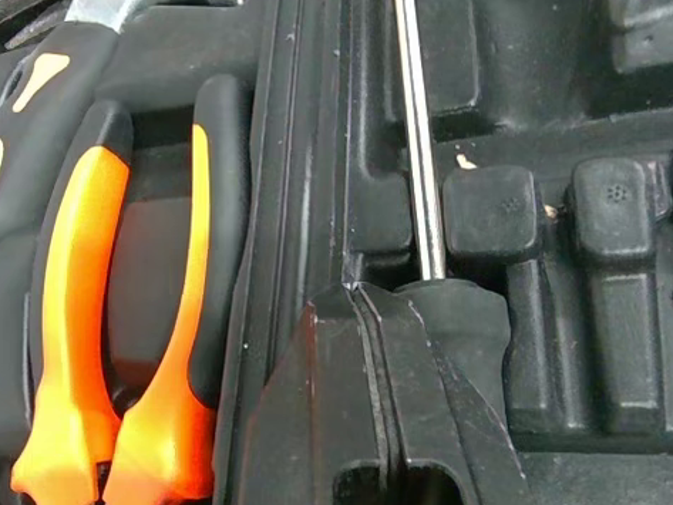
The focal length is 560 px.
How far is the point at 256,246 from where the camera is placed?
10.7cm

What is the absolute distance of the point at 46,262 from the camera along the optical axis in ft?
0.395

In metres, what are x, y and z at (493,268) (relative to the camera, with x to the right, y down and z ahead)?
(0.028, 0.003, 0.104)

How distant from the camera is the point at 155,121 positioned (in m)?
0.139

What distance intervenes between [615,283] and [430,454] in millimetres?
54

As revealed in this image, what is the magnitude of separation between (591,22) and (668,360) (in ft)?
0.230

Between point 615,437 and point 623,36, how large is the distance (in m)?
0.075

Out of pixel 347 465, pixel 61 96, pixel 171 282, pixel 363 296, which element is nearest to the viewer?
pixel 347 465

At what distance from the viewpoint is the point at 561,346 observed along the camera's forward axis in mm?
98

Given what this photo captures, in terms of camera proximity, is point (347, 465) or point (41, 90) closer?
point (347, 465)

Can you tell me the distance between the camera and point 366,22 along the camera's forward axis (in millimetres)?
130

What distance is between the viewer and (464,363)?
0.297ft

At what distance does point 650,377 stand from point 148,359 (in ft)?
0.300

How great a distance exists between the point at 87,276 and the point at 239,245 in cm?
3.9

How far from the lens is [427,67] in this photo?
13.1 centimetres

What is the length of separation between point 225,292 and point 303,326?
0.093 feet

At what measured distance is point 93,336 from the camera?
117mm

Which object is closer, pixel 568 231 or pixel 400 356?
pixel 400 356

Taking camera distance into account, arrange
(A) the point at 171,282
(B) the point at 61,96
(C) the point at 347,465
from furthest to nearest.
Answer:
1. (B) the point at 61,96
2. (A) the point at 171,282
3. (C) the point at 347,465

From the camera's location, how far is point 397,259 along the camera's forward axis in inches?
4.24

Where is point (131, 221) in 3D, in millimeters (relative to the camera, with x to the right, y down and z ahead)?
(-48, -7, 129)

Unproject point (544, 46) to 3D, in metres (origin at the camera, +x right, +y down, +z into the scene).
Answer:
(0.046, -0.046, 0.128)

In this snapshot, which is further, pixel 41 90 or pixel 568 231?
pixel 41 90
